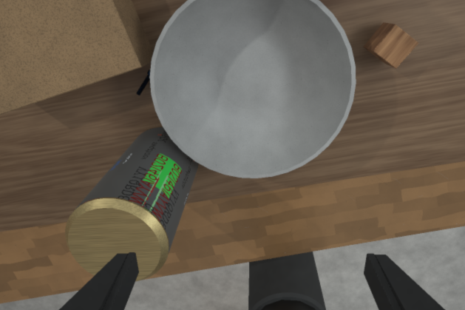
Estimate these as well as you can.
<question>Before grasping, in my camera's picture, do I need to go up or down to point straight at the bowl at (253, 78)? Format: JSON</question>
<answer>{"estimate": "up"}</answer>
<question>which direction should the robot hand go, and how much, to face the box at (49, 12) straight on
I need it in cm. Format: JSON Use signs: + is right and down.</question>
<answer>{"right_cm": -14, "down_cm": -7}</answer>
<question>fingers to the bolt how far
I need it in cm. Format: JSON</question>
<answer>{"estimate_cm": 22}</answer>
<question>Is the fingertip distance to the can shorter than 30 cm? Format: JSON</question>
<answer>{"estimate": true}</answer>
